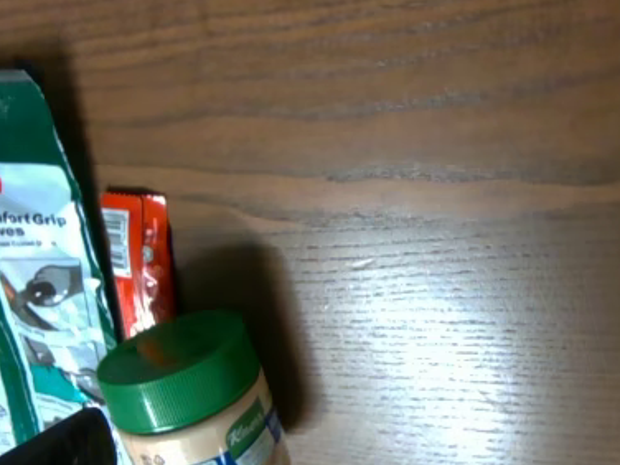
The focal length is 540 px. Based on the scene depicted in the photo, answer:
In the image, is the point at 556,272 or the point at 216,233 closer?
the point at 556,272

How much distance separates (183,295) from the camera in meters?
0.28

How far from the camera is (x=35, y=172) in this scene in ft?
0.87

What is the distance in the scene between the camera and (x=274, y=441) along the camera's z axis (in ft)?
0.81

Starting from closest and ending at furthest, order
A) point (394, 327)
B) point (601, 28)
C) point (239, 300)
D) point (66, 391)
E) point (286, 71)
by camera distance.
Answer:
point (601, 28) < point (286, 71) < point (394, 327) < point (239, 300) < point (66, 391)

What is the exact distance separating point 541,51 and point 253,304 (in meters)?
0.17

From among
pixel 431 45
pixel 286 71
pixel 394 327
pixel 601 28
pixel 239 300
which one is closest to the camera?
pixel 601 28

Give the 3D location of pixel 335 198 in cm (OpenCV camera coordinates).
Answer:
(1.1, -1.4, 22.8)

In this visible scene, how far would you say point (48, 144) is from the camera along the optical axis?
25.5 centimetres

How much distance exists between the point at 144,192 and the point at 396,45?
0.14m

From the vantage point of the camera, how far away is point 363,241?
23.0cm

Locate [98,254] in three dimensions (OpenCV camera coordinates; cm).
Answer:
(-10.4, 1.1, 27.9)

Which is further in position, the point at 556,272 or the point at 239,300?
the point at 239,300

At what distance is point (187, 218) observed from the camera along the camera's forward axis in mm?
259

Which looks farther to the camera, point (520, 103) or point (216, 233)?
point (216, 233)

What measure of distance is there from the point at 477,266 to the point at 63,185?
0.19m

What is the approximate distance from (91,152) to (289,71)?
109 millimetres

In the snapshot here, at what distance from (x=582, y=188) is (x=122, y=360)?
0.658 ft

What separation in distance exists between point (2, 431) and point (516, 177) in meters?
0.34

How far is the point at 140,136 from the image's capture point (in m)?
0.25

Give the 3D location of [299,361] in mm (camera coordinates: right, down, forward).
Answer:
(-5, 64, 264)

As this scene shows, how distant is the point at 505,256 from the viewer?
0.21 meters

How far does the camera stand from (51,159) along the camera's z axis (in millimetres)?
258
